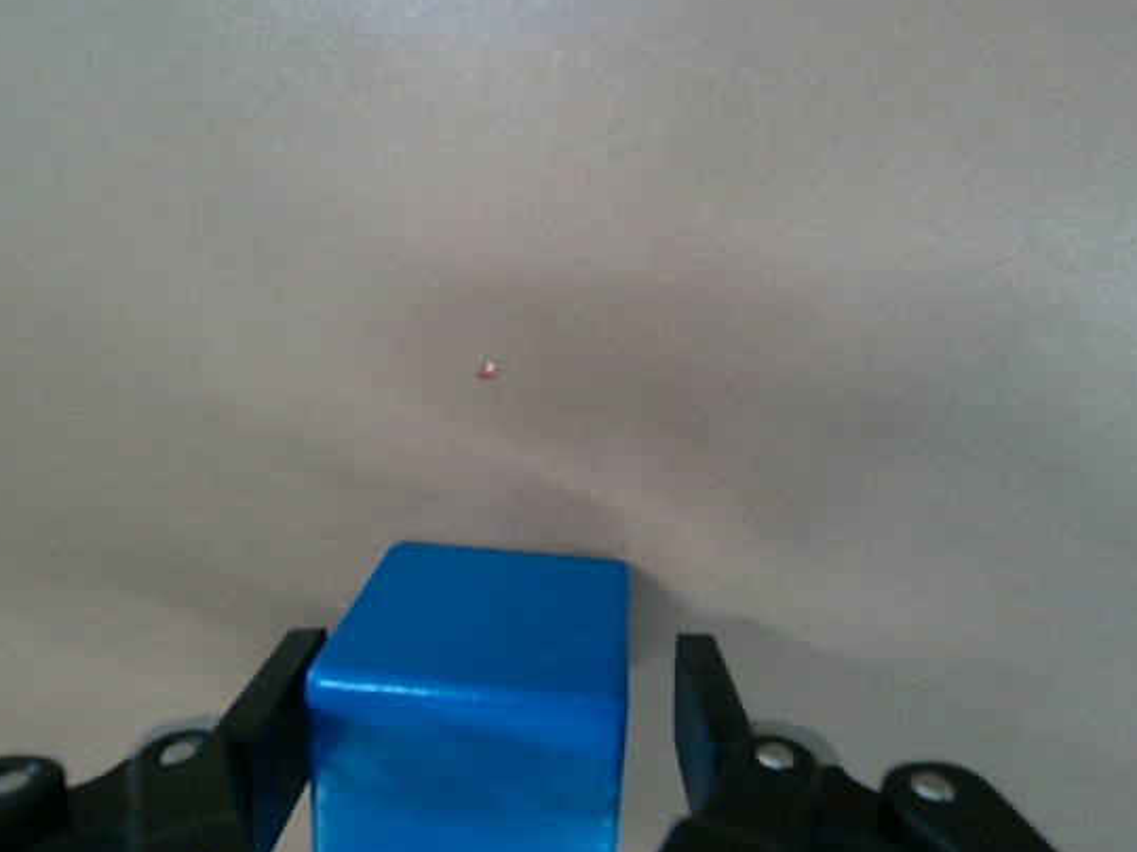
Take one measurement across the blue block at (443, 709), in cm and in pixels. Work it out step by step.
Physical size ≈ 4.8 cm
Edge pixels: (311, 709), (625, 709)
Size in the image = 625 − 311 = 314 px
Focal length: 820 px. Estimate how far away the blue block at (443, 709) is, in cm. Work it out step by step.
Depth = focal length × physical size / size in the image = 820 × 4.8 / 314 = 12.5 cm
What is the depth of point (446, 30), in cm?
14.7
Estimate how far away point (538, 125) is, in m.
0.149
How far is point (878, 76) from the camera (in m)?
0.143
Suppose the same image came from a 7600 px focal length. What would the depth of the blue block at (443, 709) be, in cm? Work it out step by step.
Depth = focal length × physical size / size in the image = 7600 × 4.8 / 314 = 116.2 cm
